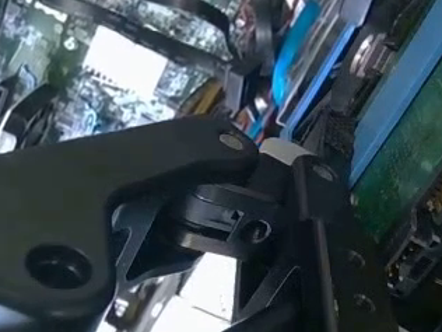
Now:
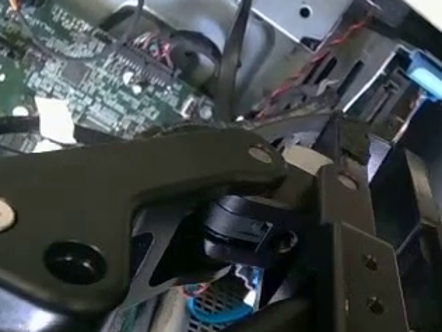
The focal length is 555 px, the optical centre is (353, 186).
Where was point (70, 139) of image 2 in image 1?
out of view
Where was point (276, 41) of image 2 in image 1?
out of view
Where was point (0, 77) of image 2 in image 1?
out of view
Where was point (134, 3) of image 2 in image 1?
out of view
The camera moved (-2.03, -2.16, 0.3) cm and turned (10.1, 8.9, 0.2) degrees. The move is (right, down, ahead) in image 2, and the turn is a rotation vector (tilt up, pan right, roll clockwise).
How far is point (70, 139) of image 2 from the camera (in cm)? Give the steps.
Match in image 1: out of view, so can't triangulate
Depth by eye: about 21.7 cm
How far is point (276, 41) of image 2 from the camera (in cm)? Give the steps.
Match in image 1: out of view, so can't triangulate
Depth by eye: about 33.2 cm
